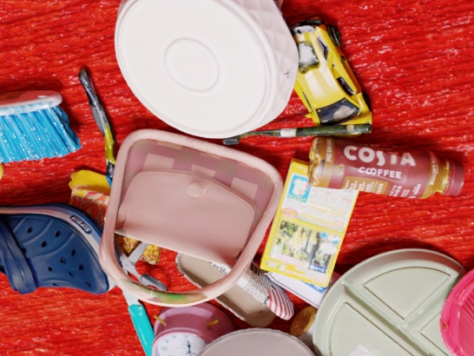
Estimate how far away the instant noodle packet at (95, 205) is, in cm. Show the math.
Edges: (71, 174), (159, 254)
Physical size across the line of sight ≈ 15.1 cm
Size in the image = sqrt((159 - 71)^2 + (254 - 174)^2) = 119 px
Focal length ≈ 800 px
Depth = focal length * physical size / size in the image = 800 * 15.1 / 119 = 101.5 cm
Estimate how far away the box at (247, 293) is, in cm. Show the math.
Edges: (177, 254), (269, 324)
Physical size across the line of sight ≈ 14.8 cm
Size in the image = sqrt((269 - 177)^2 + (324 - 254)^2) = 116 px
Depth = focal length * physical size / size in the image = 800 * 14.8 / 116 = 102.1 cm
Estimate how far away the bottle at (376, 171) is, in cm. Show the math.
Edges: (309, 160), (464, 180)
Physical size across the line of sight ≈ 17.8 cm
Size in the image = sqrt((464 - 309)^2 + (180 - 160)^2) = 156 px
Depth = focal length * physical size / size in the image = 800 * 17.8 / 156 = 91.3 cm
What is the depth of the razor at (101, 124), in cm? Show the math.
Edges: (81, 68), (112, 182)
Physical size across the line of sight ≈ 13.9 cm
Size in the image = sqrt((112 - 81)^2 + (182 - 68)^2) = 118 px
Depth = focal length * physical size / size in the image = 800 * 13.9 / 118 = 94.2 cm
